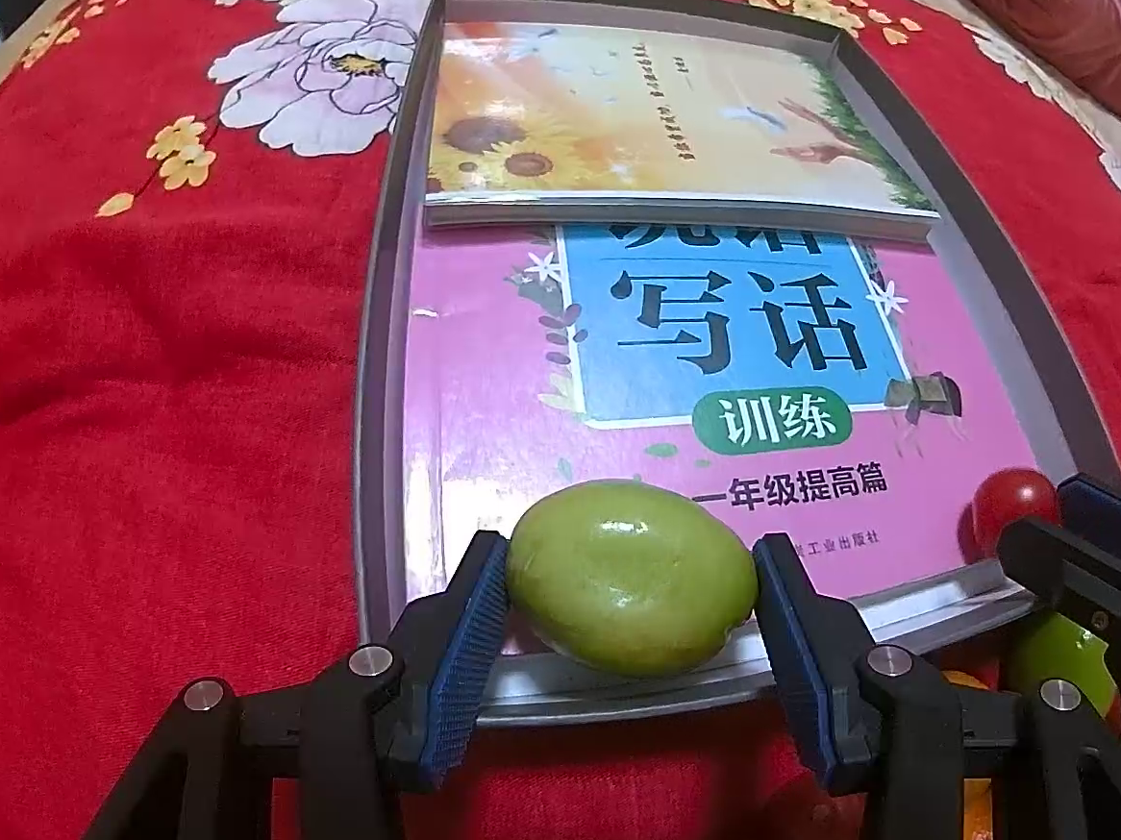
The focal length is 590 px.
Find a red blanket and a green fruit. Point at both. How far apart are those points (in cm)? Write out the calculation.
Red blanket: at (160, 445), depth ≈ 13.3 cm
Green fruit: at (635, 583), depth ≈ 10.0 cm
Difference across the image ≈ 14.2 cm
Depth difference = 13.3 − 10.0 = 3.3 cm
Total distance = √(difference across the image² + depth difference²) = √(14.2² + 3.3²) = 14.6 cm
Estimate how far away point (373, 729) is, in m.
0.065
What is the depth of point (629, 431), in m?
0.160
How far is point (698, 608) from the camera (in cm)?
10.1
